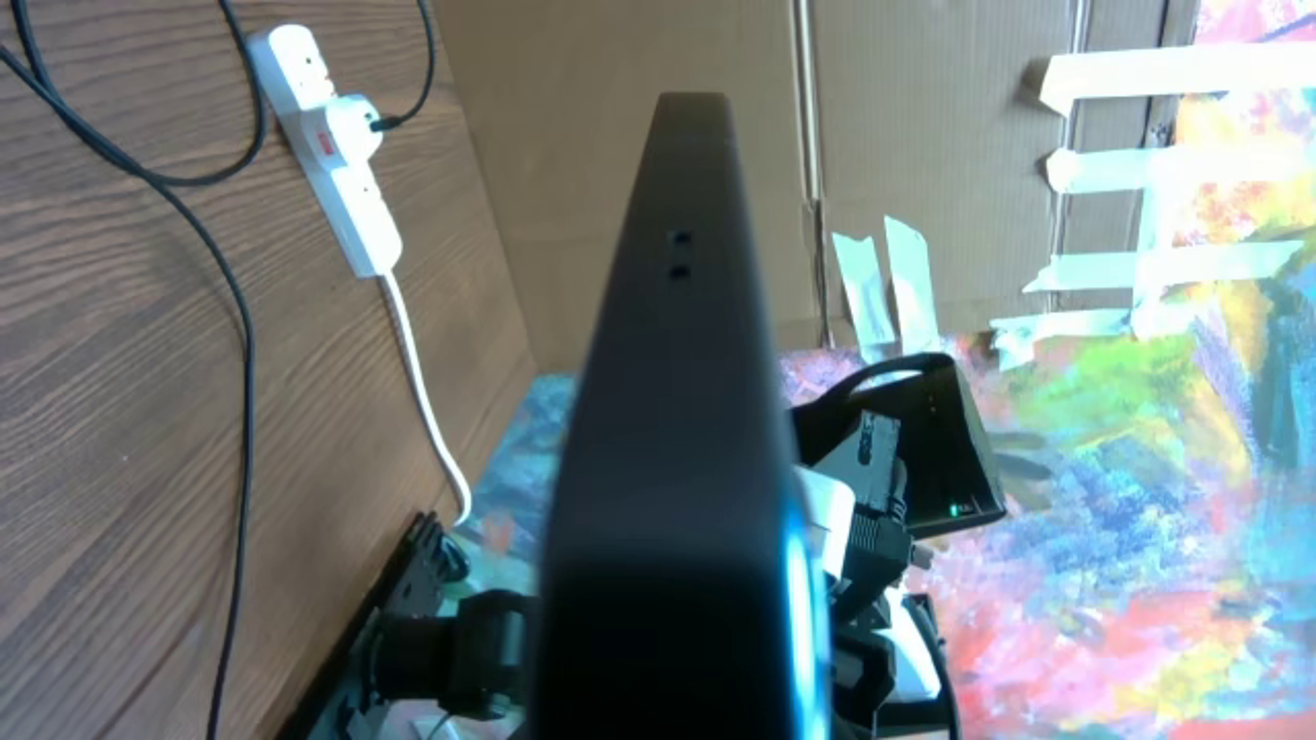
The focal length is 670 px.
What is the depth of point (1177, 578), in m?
1.14
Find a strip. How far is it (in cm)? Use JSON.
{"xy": [1173, 70], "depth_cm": 76.3}
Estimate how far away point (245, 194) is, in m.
0.49
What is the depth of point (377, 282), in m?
0.64
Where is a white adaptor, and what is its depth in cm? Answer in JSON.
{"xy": [325, 122], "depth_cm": 51.3}
